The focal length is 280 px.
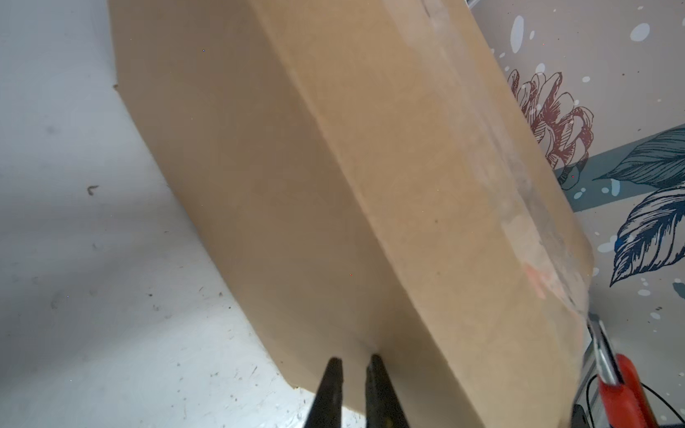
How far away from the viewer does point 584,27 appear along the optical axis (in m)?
0.475

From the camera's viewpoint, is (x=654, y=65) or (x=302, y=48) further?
(x=654, y=65)

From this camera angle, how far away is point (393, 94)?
0.080m

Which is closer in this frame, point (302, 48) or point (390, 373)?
point (302, 48)

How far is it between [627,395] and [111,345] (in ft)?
0.854

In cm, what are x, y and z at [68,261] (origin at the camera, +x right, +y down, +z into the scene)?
(-15.2, 2.4, 16.1)

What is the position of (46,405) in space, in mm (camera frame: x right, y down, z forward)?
(-145, 88, 145)

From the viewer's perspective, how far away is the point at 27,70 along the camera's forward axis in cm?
17.2

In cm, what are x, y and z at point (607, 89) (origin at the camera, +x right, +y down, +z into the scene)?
(46.6, -20.4, 46.4)

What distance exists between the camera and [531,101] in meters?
0.563

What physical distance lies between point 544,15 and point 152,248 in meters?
0.727

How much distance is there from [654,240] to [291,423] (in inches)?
24.52

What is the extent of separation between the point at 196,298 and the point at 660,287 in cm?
69.4

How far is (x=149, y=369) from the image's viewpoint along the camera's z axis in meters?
0.168

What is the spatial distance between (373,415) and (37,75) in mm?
251

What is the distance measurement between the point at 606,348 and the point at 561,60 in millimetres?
588

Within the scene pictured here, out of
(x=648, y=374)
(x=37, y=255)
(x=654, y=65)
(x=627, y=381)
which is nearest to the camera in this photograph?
(x=627, y=381)

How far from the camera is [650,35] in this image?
1.356ft

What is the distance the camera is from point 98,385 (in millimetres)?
155

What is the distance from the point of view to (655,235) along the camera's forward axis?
0.447 metres

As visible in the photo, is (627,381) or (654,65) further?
(654,65)

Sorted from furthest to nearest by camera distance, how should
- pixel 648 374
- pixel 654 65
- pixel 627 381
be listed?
pixel 648 374 → pixel 654 65 → pixel 627 381

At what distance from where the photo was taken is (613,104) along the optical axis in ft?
1.512
